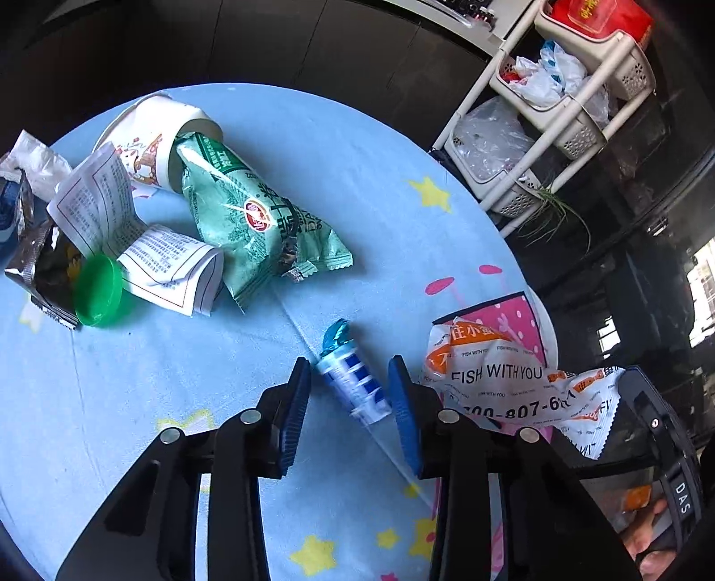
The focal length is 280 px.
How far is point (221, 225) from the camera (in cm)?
11.9
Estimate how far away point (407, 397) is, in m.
0.089
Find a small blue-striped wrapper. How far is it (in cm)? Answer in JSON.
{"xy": [353, 385], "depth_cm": 11.7}
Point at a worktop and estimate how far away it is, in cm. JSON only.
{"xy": [134, 380], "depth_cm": 9.5}
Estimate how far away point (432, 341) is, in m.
0.161
